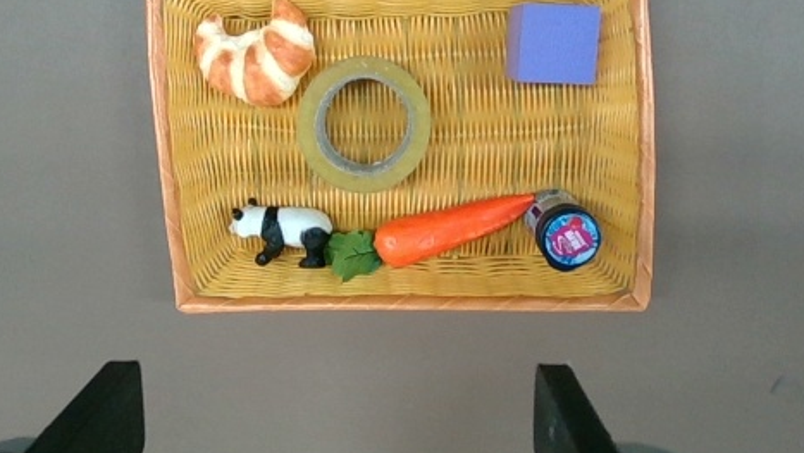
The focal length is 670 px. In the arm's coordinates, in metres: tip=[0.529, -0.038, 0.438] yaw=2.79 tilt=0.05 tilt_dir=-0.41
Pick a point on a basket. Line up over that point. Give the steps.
Basket: pixel (507, 136)
Where the gripper would land: (391, 186)
Gap right in the picture ≈ 0.100 m
Gap up in the picture ≈ 0.037 m
Picture right, in the arm's axes = (cos(yaw), sin(yaw)) = (cos(2.79), sin(2.79)) = (-0.939, 0.344)
Picture up, in the arm's axes = (-sin(yaw), cos(yaw)) = (-0.344, -0.939)
Move = gap right × picture right + gap up × picture up = 0.100 × (-0.939, 0.344) + 0.037 × (-0.344, -0.939) = (-0.107, 0.000) m
Target = tip + move = (0.529, -0.038) + (-0.107, 0.000) = (0.422, -0.038) m
Distance to move = √((-0.107)² + 0.000²) = 0.107 m
Lined up before moving (within 0.02 m)? 0.107 ≥ 0.02, so no
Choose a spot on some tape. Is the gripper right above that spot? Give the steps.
Tape: pixel (358, 178)
Where the gripper would land: (391, 186)
Gap right in the picture ≈ -0.027 m
Gap up in the picture ≈ 0.007 m
Picture right, in the arm's axes = (cos(yaw), sin(yaw)) = (cos(2.79), sin(2.79)) = (-0.939, 0.344)
Picture up, in the arm's axes = (-sin(yaw), cos(yaw)) = (-0.344, -0.939)
Move = gap right × picture right + gap up × picture up = -0.027 × (-0.939, 0.344) + 0.007 × (-0.344, -0.939) = (0.023, -0.016) m
Target = tip + move = (0.529, -0.038) + (0.023, -0.016) = (0.552, -0.054) m
Distance to move = √(0.023² + (-0.016)²) = 0.028 m
Lined up (within 0.02 m)? 0.028 ≥ 0.02, so no
